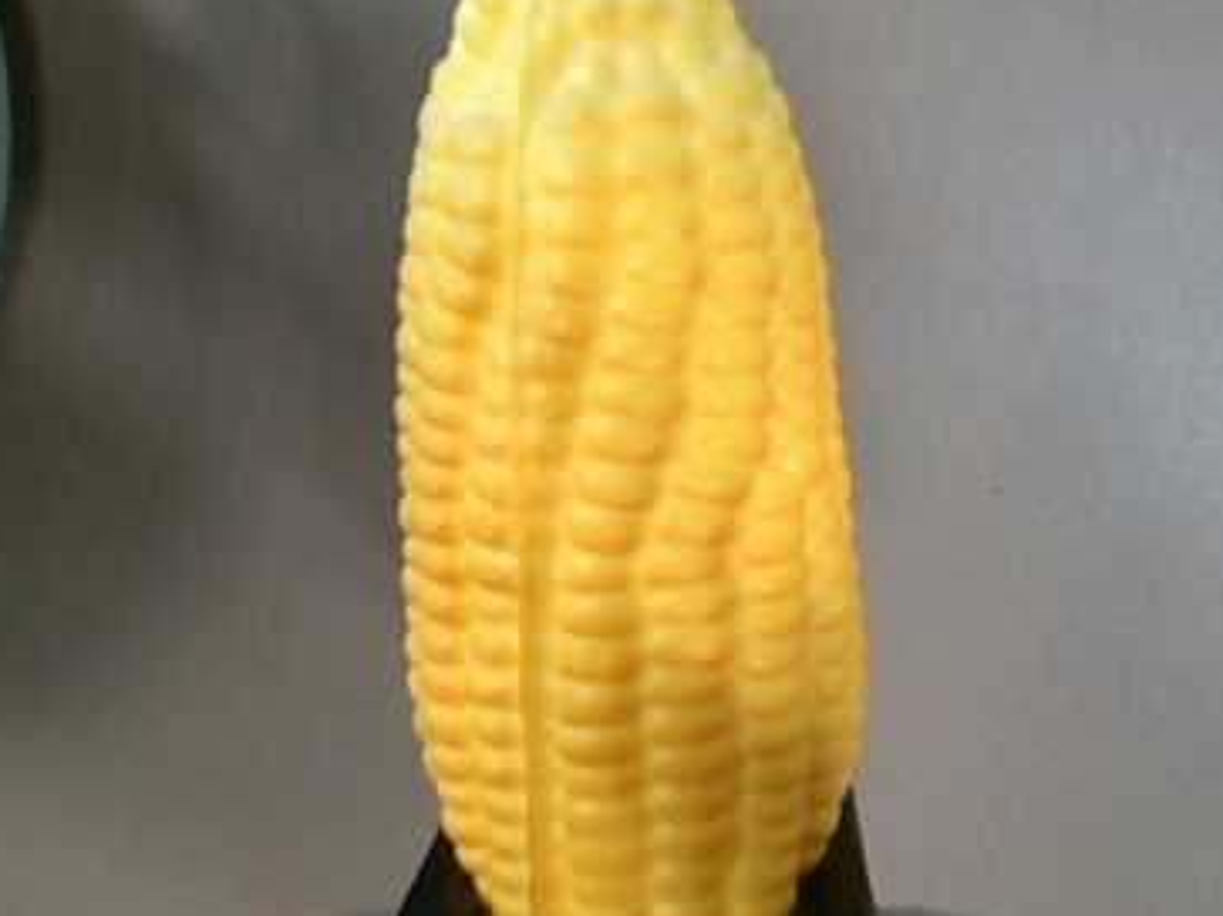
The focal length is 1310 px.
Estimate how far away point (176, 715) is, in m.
0.367
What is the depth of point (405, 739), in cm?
36.3
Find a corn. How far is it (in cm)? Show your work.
Pixel: (635, 597)
Opposite edges: (402, 458), (840, 438)
Apparent size = sqrt((840 - 402)^2 + (458 - 438)^2) = 438 px
Real size: about 4.1 cm
Depth = focal length * real size / apparent size = 1310 * 4.1 / 438 = 12.3 cm
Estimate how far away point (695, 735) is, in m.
0.117
